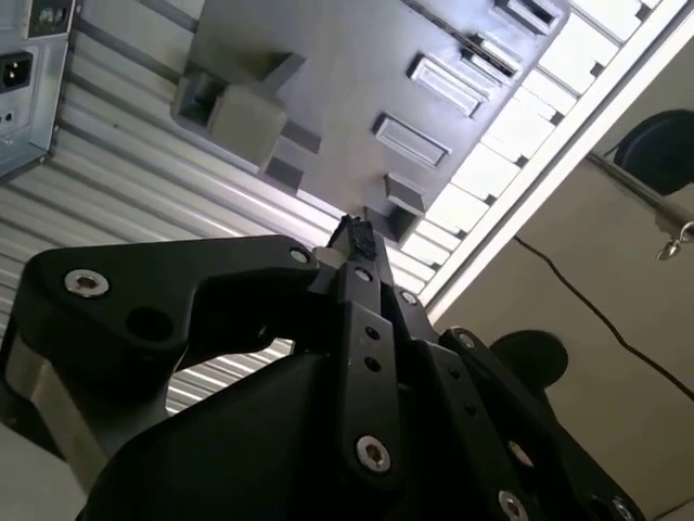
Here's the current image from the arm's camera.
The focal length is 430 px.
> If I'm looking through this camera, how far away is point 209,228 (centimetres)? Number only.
38.6
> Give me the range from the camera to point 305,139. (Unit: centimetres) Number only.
31.0
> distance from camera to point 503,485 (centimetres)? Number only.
6.7
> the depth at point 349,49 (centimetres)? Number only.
29.6
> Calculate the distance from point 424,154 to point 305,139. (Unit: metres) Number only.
0.091
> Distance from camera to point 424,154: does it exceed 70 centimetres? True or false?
false
